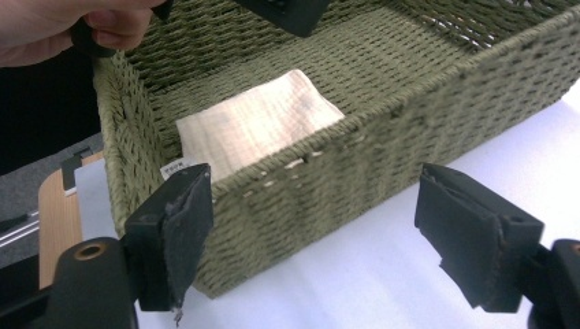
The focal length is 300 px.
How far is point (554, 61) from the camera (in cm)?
21.1
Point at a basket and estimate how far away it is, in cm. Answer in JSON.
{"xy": [438, 85], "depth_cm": 15.4}
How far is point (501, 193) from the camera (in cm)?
24.2
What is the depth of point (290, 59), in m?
0.372
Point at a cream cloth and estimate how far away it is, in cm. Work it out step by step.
Location: (238, 132)
Edge pixels: (185, 156), (322, 96)
Span in pixels = √((322 − 185)² + (156 − 96)²) = 150 px
Real span ≈ 13.8 cm
Distance = focal length × real span ÷ span in pixels = 300 × 13.8 ÷ 150 = 27.6 cm
